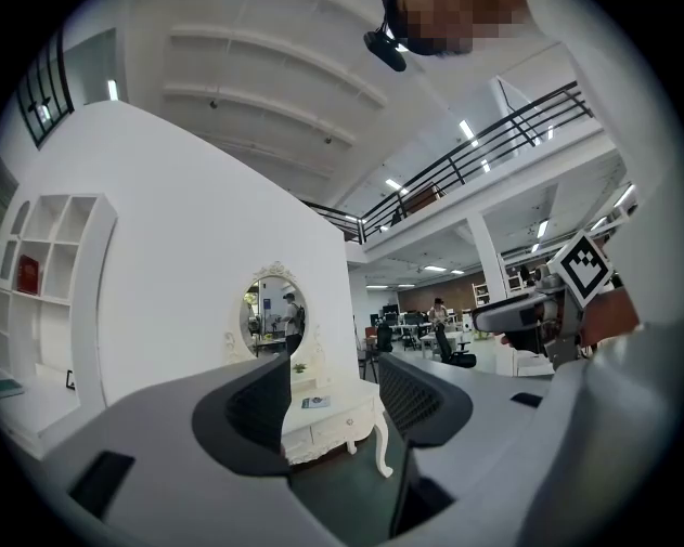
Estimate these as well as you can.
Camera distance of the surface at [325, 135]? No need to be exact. 13 ft
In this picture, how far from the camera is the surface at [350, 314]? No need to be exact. 5 ft
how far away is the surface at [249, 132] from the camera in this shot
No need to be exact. 11 ft
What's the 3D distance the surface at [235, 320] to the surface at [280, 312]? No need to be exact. 1 ft
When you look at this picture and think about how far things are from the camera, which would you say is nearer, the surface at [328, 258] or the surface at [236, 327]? the surface at [236, 327]
